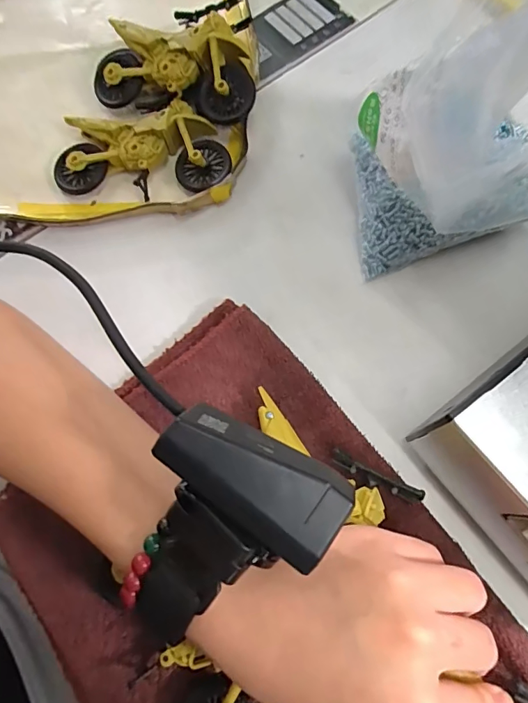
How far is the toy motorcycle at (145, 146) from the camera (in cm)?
31.3
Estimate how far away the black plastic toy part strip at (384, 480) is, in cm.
23.7
